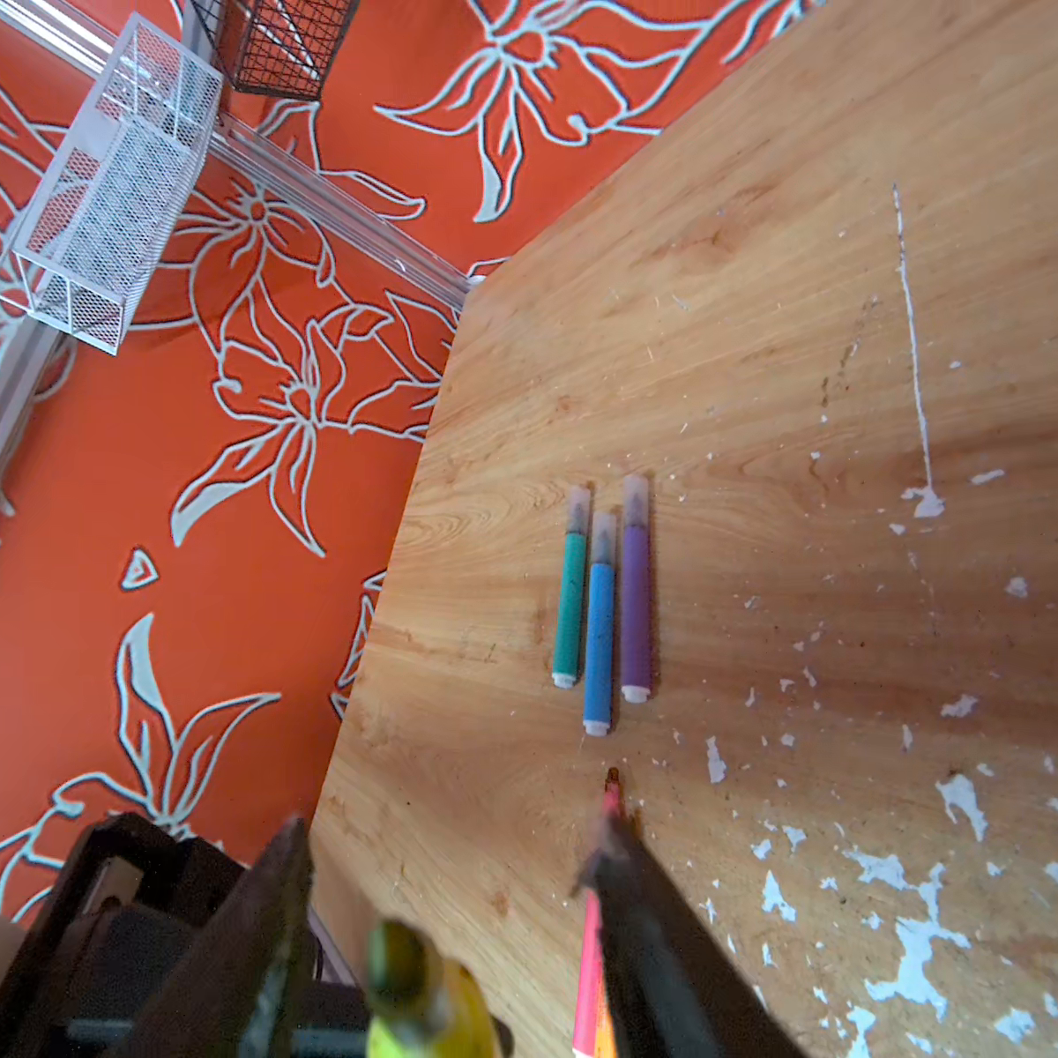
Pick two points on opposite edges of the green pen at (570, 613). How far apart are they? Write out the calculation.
True size ≈ 13.6 cm
Edges: (563, 688), (583, 488)
Size in the image = √((583 - 563)² + (688 - 488)²) = 201 px
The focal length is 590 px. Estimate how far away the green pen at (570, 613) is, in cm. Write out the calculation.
Distance from the camera = focal length · true size / size in the image = 590 · 13.6 / 201 = 39.9 cm
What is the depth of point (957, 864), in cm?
19.8
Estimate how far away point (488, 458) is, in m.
0.599
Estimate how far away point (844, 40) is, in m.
0.376
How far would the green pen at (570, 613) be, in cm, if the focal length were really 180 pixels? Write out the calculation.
Distance from the camera = focal length · true size / size in the image = 180 · 13.6 / 201 = 12.2 cm
